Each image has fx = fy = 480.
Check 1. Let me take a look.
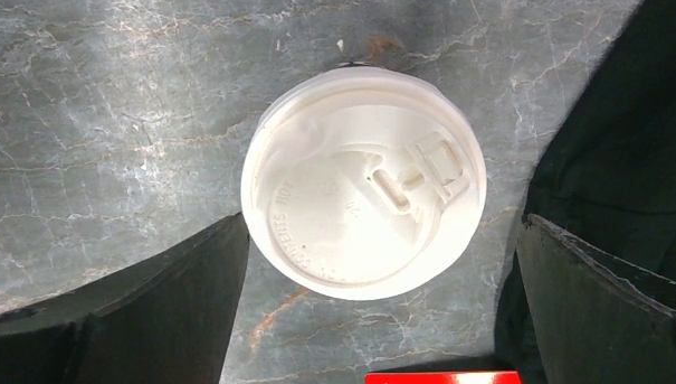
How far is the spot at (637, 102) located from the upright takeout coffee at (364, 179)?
It's about 18.6 centimetres.

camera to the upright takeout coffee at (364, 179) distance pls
Looks like 16.5 centimetres.

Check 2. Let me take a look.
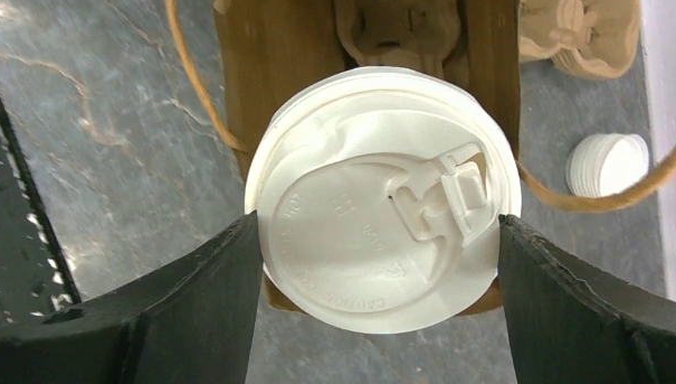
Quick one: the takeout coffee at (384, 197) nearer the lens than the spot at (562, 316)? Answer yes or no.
No.

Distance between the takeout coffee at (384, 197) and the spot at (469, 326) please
~45.9 centimetres

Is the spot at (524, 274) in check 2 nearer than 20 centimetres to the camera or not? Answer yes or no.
Yes.

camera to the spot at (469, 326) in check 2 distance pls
Approximately 55.2 centimetres.

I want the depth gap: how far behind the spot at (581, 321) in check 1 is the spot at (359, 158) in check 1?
Looks like 6.5 centimetres.

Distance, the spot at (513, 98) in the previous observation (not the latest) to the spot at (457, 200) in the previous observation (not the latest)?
13.1 centimetres

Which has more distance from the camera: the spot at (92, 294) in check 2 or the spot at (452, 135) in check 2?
The spot at (92, 294) in check 2 is deeper.

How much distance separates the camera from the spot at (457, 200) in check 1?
That's 16.9 centimetres.

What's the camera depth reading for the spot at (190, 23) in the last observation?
Roughly 39.7 centimetres.

